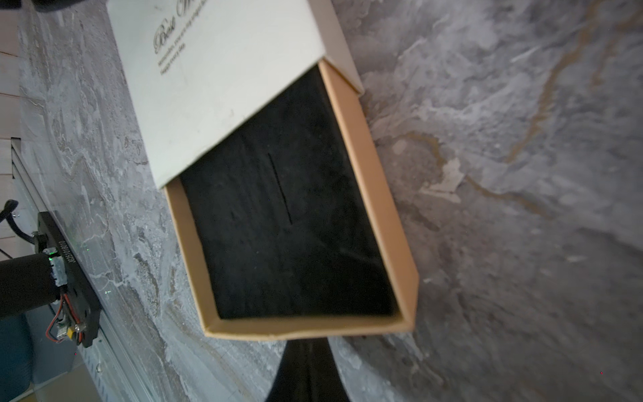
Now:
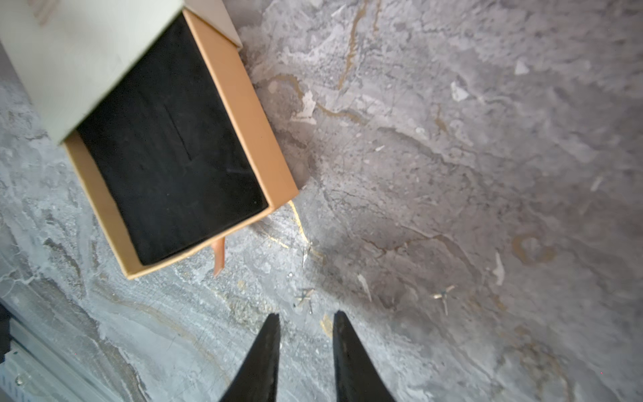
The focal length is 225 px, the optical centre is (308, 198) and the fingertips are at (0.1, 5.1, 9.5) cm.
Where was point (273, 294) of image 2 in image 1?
[360, 396]
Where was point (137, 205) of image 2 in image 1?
[222, 252]
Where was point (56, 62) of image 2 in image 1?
[169, 109]
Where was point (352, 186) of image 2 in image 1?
[512, 300]
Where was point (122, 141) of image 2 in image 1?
[216, 184]
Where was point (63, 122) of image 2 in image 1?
[166, 169]
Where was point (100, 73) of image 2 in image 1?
[210, 125]
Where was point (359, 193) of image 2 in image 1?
[523, 313]
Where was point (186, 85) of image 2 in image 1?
[300, 137]
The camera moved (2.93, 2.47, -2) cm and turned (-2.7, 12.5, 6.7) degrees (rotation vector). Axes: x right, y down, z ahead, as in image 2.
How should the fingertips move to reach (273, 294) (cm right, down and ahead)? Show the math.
Match in image 1: (360, 396)
Lens distortion: small
With the camera's turn undone = (360, 396) rotated by (2.7, -12.5, -6.7) degrees = (329, 368)
Disparity in y = 368 - 294 = 74 px
Pixels from centre = 368 - 198 = 170 px
Depth = (focal length * move down - pixels from centre * move ahead) / disparity = (225 * 2.47 - 170 * (-2)) / 74 = (555.75 - (-340)) / 74 = 895.75 / 74 = 12.1 cm
Right of the camera ≈ -1.9 cm
Down from the camera ≈ 4.8 cm
Offset = (right, down, depth) - fingertips = (-1.9, 4.8, 12.1) - (0.1, 5.1, 9.5) = (-2.0, -0.3, 2.6) cm
Would the fingertips close on that exact spot? no
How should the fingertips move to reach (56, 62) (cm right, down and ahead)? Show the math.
Match in image 1: (169, 109)
Lens distortion: small
With the camera's turn undone = (169, 109) rotated by (2.7, -12.5, -6.7) degrees = (72, 102)
Disparity in y = 102 - 62 = 40 px
Pixels from centre = 102 - 198 = -96 px
Depth = (focal length * move down - pixels from centre * move ahead) / disparity = (225 * 2.47 - (-96) * (-2)) / 40 = (555.75 - 192) / 40 = 363.75 / 40 = 9.1 cm
Right of the camera ≈ -10.3 cm
Down from the camera ≈ -5.2 cm
Offset = (right, down, depth) - fingertips = (-10.3, -5.2, 9.1) - (0.1, 5.1, 9.5) = (-10.4, -10.3, -0.4) cm
Would the fingertips close on that exact spot? no
